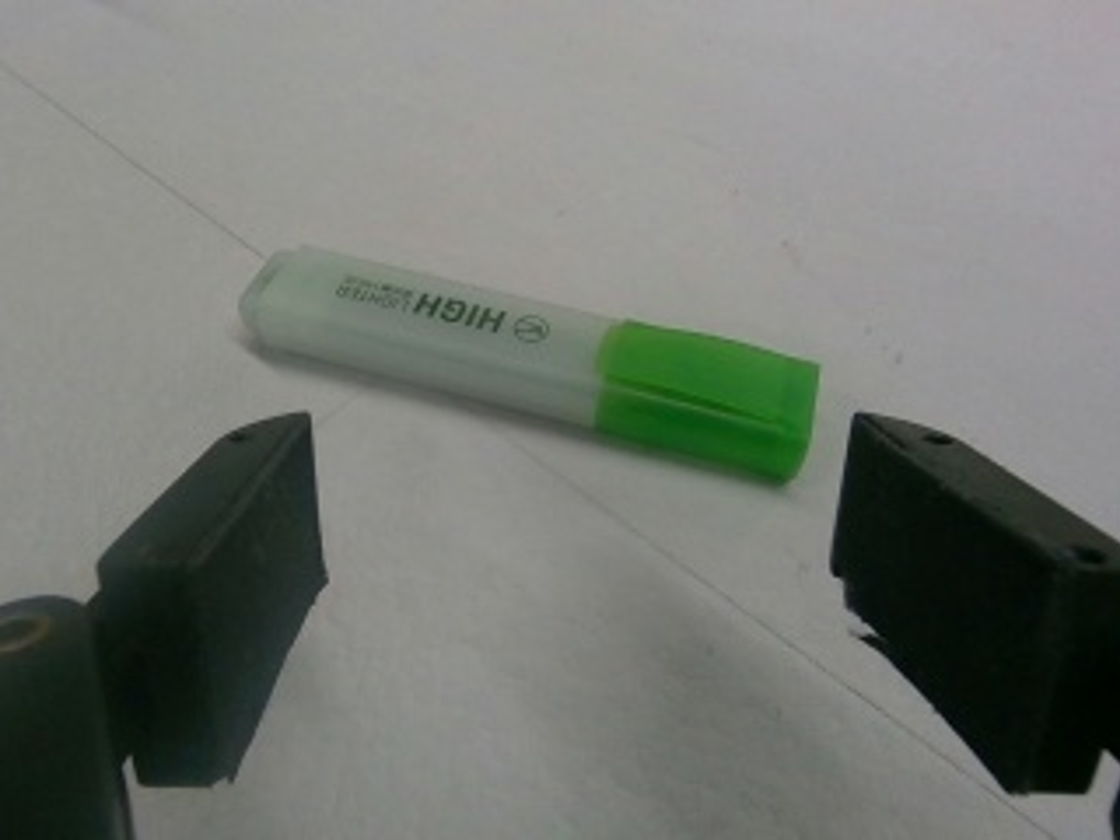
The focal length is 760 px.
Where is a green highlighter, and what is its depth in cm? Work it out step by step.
Pixel: (698, 393)
Endpoints: (255, 280), (810, 425)
Size in pixels = sqrt((810 - 255)^2 + (425 - 280)^2) = 574 px
Real size: about 11.7 cm
Distance from the camera = focal length * real size / size in pixels = 760 * 11.7 / 574 = 15.5 cm
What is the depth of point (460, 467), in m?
0.150
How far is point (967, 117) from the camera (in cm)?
21.3
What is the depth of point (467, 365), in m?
0.152
